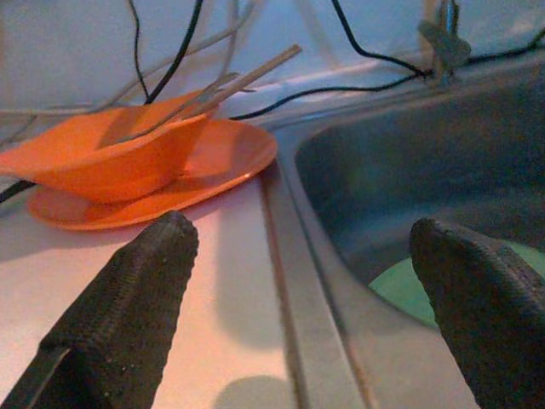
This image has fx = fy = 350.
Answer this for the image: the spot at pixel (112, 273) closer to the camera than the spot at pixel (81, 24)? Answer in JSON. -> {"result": true}
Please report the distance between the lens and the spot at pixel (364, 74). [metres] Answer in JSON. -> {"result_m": 0.474}
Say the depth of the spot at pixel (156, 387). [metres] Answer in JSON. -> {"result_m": 0.074}
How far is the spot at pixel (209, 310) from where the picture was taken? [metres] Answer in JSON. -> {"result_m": 0.166}
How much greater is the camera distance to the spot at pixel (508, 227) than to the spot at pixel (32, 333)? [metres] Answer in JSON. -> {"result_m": 0.246}
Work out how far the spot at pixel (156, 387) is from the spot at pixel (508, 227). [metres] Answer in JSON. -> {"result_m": 0.473}
